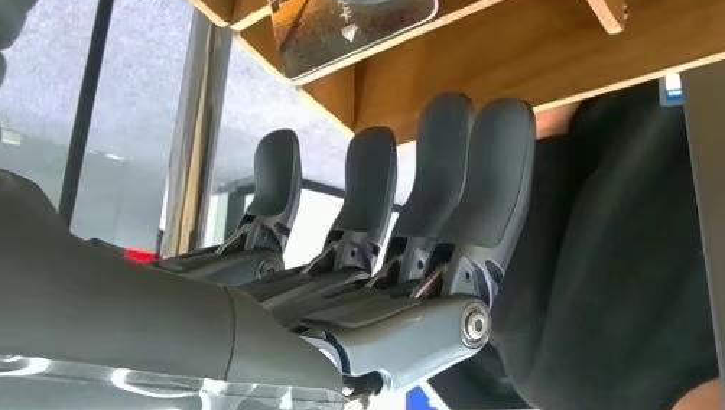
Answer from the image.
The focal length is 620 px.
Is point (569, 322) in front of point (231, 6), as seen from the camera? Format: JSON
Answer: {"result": false}
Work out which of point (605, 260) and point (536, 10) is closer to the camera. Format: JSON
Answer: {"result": "point (536, 10)"}
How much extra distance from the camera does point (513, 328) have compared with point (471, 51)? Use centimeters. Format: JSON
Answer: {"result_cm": 50.8}
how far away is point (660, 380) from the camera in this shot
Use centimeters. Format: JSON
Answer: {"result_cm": 62.3}
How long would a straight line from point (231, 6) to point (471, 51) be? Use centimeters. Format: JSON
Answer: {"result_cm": 7.6}
